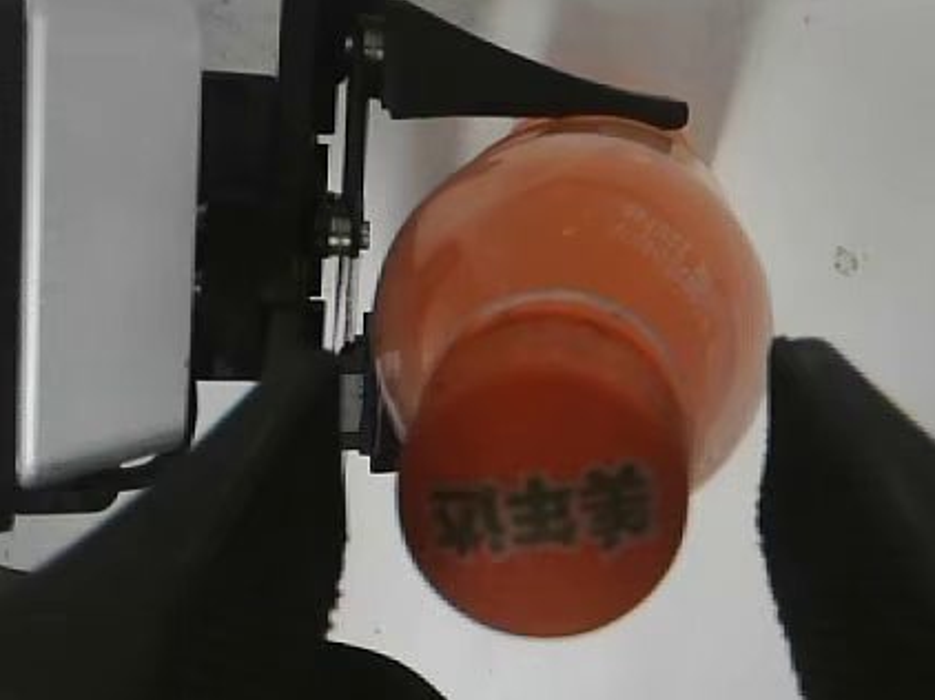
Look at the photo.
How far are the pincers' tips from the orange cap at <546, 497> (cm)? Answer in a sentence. The distance separating the orange cap at <546, 497> from the fingertips is 2.3 cm.
